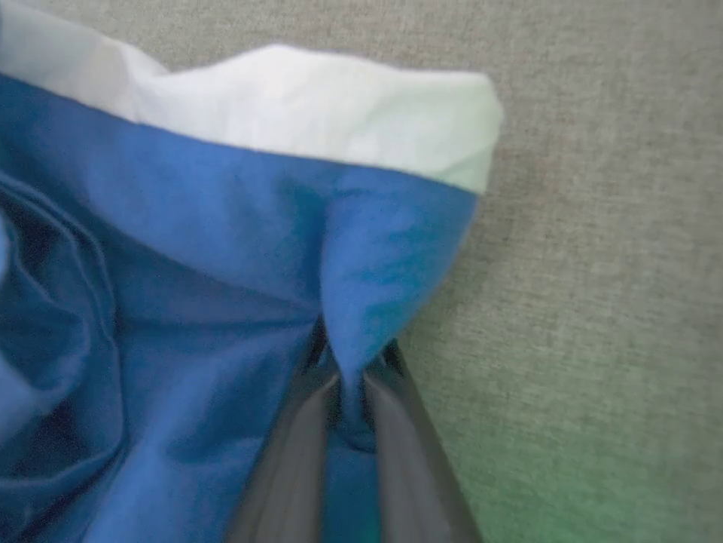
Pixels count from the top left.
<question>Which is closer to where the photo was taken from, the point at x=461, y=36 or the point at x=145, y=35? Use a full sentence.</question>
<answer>Between the point at x=461, y=36 and the point at x=145, y=35, the one closer to the camera is the point at x=461, y=36.</answer>
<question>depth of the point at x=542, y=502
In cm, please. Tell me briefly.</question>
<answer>The point at x=542, y=502 is at a depth of 8.4 centimetres.</answer>
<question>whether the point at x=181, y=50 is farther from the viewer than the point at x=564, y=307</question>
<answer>Yep.</answer>
